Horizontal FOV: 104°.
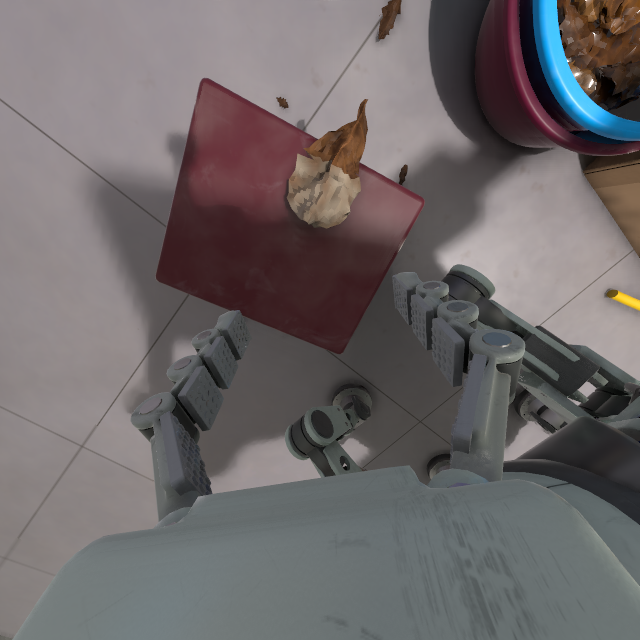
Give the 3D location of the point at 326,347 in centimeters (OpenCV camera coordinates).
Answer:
(0.9, 3.8, 33.7)

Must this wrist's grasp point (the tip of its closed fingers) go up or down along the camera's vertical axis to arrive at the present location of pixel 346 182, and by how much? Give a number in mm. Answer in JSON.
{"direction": "up", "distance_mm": 138}

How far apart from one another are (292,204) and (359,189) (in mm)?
75

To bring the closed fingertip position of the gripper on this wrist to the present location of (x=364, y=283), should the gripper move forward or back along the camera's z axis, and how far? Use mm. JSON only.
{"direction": "forward", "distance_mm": 156}

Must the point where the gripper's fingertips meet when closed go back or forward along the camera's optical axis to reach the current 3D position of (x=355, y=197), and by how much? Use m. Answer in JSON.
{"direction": "forward", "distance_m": 0.122}

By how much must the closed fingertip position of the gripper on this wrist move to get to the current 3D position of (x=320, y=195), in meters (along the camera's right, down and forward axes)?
(0.002, -0.122, 0.098)

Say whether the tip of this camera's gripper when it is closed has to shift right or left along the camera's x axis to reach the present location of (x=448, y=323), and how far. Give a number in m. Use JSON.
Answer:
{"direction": "right", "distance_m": 0.051}

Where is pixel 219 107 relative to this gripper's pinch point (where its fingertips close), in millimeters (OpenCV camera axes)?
(-97, -205, 92)

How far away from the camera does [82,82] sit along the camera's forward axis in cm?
37.2

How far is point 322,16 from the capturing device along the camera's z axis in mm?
352

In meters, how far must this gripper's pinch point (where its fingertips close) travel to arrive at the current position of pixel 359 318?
0.18

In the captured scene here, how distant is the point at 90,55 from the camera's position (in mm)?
362

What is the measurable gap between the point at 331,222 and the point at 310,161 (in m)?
0.07

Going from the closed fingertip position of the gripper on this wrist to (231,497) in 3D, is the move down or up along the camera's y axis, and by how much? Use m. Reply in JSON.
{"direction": "down", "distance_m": 0.038}

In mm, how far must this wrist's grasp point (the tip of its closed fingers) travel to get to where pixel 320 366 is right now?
418

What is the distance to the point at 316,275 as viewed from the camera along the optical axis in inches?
11.86

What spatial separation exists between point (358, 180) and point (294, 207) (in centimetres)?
7.4

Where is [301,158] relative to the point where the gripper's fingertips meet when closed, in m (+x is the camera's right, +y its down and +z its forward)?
(-0.018, -0.165, 0.107)

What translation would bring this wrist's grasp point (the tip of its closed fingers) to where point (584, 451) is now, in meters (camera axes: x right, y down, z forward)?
(0.183, 0.093, 0.019)

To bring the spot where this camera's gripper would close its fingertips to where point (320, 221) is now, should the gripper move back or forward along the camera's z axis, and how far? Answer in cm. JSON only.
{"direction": "forward", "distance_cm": 9.4}
